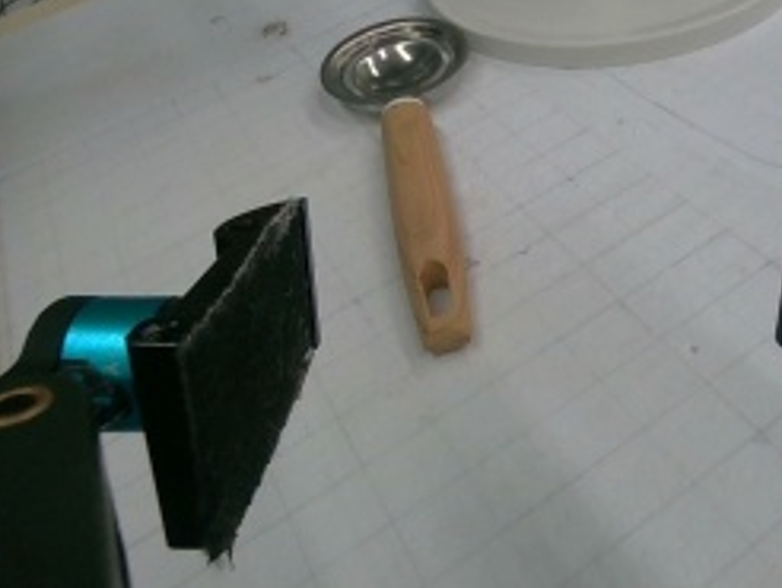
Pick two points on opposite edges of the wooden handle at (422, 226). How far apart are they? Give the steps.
Real size ≈ 2.3 cm
Edges: (394, 232), (457, 219)
Apparent size = √((457 - 394)² + (232 - 219)²) = 64 px
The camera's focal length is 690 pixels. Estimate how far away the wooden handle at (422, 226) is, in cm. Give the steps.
Depth = focal length · real size / apparent size = 690 · 2.3 / 64 = 24.8 cm
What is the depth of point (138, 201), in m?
0.313
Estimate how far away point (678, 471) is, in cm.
18.3
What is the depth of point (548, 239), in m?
0.250
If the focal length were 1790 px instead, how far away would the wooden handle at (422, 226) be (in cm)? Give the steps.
Depth = focal length · real size / apparent size = 1790 · 2.3 / 64 = 64.3 cm
